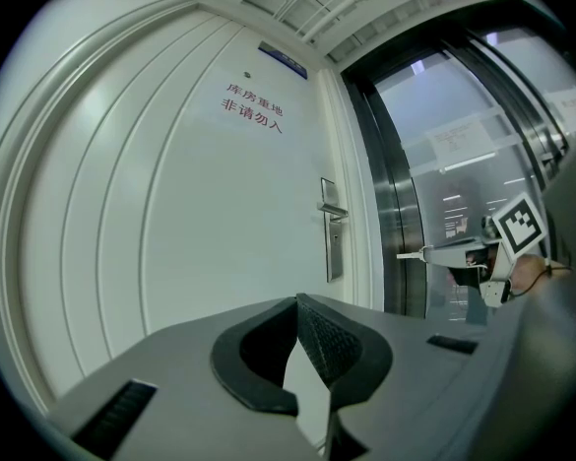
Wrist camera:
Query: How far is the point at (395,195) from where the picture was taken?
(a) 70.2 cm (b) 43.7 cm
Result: (a) 70.2 cm
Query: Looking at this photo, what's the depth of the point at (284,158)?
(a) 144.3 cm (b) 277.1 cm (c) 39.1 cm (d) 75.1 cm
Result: (c) 39.1 cm
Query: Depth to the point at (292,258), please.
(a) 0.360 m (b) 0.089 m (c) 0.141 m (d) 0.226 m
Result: (a) 0.360 m
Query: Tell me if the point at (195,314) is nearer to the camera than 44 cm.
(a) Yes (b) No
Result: (a) Yes
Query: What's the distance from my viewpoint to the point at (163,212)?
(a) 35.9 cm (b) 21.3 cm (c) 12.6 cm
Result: (b) 21.3 cm
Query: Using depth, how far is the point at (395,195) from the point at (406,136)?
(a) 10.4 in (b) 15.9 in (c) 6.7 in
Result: (b) 15.9 in
